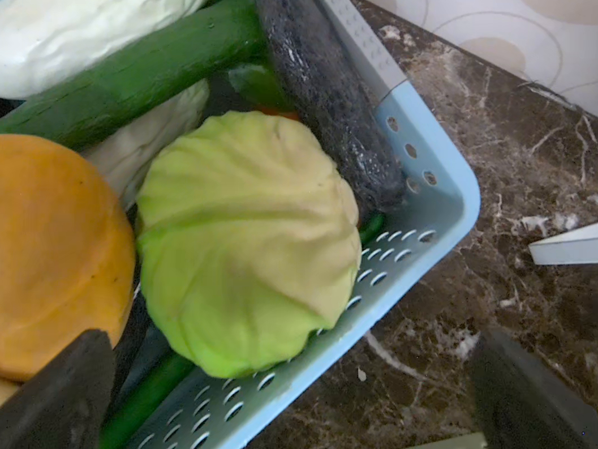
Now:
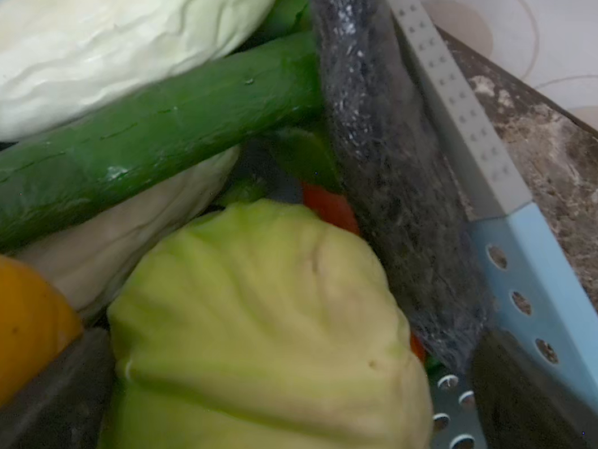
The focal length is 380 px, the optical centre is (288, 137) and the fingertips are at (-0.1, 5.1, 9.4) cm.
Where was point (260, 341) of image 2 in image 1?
[251, 179]
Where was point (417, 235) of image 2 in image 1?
[332, 109]
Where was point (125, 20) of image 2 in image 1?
out of view
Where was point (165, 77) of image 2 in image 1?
[151, 32]
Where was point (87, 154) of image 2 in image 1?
[105, 84]
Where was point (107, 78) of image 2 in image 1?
[111, 36]
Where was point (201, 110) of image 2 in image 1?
[180, 47]
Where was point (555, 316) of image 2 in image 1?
[432, 154]
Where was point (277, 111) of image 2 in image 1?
[233, 45]
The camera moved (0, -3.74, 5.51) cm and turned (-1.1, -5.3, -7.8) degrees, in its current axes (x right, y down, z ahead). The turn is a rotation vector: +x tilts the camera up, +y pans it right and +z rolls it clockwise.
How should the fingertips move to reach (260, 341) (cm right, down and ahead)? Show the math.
In image 1: (251, 179)
Lens distortion: small
Without the rotation = (251, 179) rotated by (1.1, 5.3, 7.8) degrees = (281, 168)
Parallax in y = 168 - 341 = -173 px
Pixels from centre = 168 - 137 = 31 px
Depth = (focal length * move down - pixels from centre * move ahead) / parallax = (380 * (-3.74) - 31 * 5.51) / (-173) = (-1421.2 - 170.81) / (-173) = -1592.01 / (-173) = 9.2 cm
Right of the camera ≈ -0.7 cm
Down from the camera ≈ 4.6 cm
From the fingertips = (right, down, depth) - fingertips = (-0.7, 4.6, 9.2) - (-0.1, 5.1, 9.4) = (-0.6, -0.5, -0.2) cm
Between the fingers? yes
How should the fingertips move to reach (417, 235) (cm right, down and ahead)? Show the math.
In image 1: (332, 109)
Lens distortion: small
Without the rotation = (332, 109) rotated by (1.1, 5.3, 7.8) degrees = (372, 110)
Parallax in y = 110 - 235 = -125 px
Pixels from centre = 110 - 137 = -27 px
Depth = (focal length * move down - pixels from centre * move ahead) / parallax = (380 * (-3.74) - (-27) * 5.51) / (-125) = (-1421.2 - (-148.77)) / (-125) = -1272.43 / (-125) = 10.2 cm
Right of the camera = (x - centre x) * depth / focal length = (417 - 288) * 10.2 / 380 = 3.5 cm
Down from the camera = (y - centre y) * depth / focal length = (235 - 137) * 10.2 / 380 = 2.6 cm
From the fingertips = (right, down, depth) - fingertips = (3.5, 2.6, 10.2) - (-0.1, 5.1, 9.4) = (3.6, -2.5, 0.8) cm
Between the fingers? no
